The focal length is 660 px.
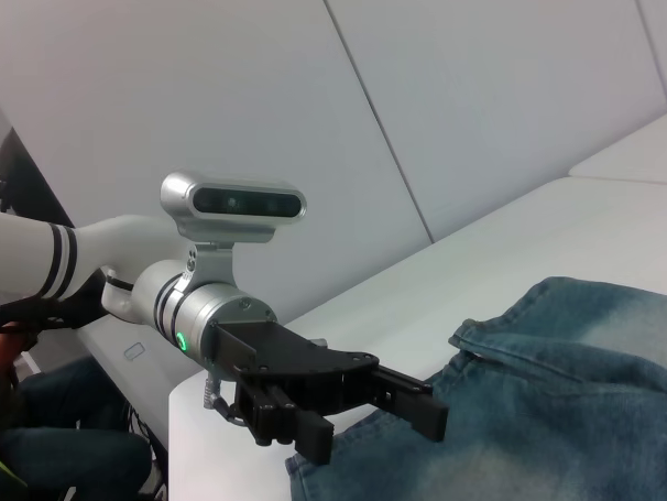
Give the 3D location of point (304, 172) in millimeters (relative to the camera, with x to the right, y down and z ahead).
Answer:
(-37, -99, 841)

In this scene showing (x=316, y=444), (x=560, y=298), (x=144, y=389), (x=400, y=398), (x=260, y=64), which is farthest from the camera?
(x=144, y=389)

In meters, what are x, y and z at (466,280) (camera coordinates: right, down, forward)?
(0.143, 0.032, 0.718)

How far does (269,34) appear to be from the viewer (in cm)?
79.7

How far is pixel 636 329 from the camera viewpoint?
0.473 metres

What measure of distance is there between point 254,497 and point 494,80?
607 millimetres

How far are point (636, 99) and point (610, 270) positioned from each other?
434 millimetres

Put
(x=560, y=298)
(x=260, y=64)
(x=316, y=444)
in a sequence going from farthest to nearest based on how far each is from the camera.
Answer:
(x=260, y=64) > (x=560, y=298) > (x=316, y=444)

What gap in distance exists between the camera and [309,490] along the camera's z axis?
48.4 cm

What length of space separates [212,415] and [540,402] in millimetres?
373

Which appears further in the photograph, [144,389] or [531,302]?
[144,389]

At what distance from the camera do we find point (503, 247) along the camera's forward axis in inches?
29.78

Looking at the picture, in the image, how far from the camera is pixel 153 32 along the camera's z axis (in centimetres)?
76.6

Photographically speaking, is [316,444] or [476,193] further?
[476,193]

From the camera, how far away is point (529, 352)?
468 mm

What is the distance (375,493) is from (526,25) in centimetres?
65.4

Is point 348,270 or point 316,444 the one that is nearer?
point 316,444

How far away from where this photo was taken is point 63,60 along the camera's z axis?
0.750 meters

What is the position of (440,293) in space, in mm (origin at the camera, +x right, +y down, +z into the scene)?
(116, 46, 718)

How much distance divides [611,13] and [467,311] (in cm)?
50.1

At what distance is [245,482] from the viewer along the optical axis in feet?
1.781

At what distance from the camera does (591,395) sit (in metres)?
0.407

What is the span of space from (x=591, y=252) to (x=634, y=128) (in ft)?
1.225
